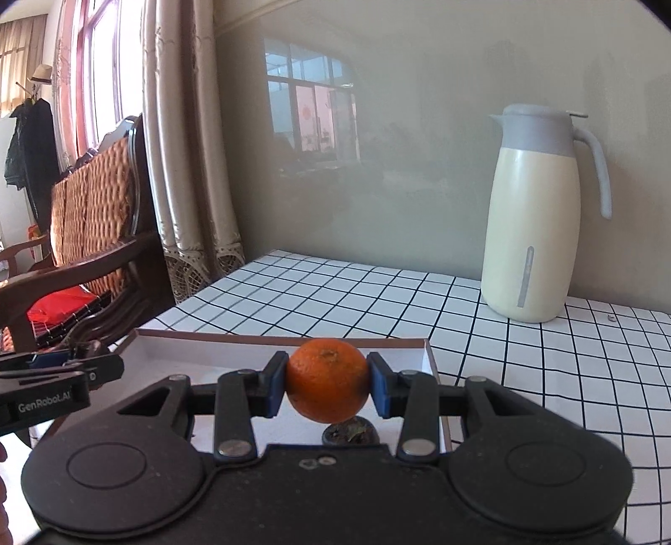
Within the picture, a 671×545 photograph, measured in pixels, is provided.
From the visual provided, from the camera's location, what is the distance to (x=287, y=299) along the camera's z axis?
0.47 meters

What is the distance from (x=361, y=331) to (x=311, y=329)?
62mm

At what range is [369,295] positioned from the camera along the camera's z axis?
1.501ft

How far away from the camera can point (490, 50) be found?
0.32 metres

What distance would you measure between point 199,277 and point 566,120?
718 mm

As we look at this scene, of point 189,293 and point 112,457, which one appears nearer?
point 112,457

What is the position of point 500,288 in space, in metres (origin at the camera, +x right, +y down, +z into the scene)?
(0.221, 0.006, 0.360)

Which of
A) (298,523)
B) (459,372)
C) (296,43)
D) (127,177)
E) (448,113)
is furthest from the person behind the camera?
(127,177)

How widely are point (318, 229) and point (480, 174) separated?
322 mm

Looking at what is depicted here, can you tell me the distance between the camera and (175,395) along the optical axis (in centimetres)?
7.6

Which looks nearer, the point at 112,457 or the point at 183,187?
the point at 112,457

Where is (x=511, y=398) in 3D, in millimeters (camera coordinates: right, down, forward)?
(51, 32, 73)

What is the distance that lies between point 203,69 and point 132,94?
83.3 cm

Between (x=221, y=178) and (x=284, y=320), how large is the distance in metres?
0.37

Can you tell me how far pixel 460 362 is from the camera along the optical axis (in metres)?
0.31

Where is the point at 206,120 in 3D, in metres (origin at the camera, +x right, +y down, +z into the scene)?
(-0.252, -0.337, 0.544)

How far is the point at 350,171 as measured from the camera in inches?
20.73

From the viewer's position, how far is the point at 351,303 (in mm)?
442

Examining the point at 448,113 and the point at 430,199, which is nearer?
the point at 448,113

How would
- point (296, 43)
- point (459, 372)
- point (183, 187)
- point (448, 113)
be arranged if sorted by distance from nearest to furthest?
point (459, 372)
point (448, 113)
point (296, 43)
point (183, 187)

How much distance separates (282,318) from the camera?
41.8 cm

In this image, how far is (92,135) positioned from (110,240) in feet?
4.10

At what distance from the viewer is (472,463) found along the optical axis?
0.05m
